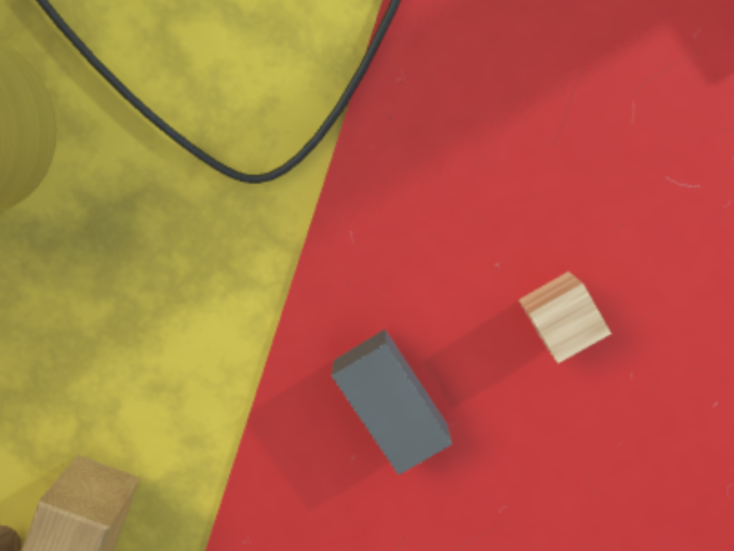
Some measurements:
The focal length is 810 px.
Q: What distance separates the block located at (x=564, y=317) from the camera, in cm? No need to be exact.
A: The block located at (x=564, y=317) sits about 38 cm away.
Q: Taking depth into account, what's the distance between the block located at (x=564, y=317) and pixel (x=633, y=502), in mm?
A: About 124 mm, straight-line.
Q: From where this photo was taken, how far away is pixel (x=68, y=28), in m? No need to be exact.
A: Roughly 0.38 m from the viewpoint.
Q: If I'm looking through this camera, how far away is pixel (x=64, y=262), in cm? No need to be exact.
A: The camera is 41 cm from pixel (x=64, y=262).
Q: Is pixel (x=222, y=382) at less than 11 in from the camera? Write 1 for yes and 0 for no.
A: 0
